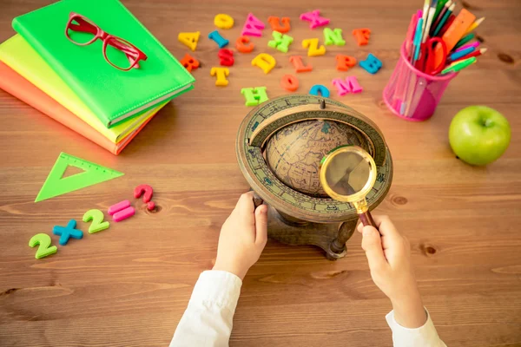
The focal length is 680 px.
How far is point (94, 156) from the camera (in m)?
1.011
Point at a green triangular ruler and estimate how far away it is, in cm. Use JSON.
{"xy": [74, 180], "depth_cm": 98.1}
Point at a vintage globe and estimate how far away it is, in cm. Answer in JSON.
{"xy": [307, 152], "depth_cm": 84.4}
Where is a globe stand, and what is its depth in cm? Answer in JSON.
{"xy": [293, 199], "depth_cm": 84.7}
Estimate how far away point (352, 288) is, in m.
0.938
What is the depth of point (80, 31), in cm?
104.1
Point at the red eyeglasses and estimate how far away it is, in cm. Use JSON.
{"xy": [110, 42], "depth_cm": 103.3}
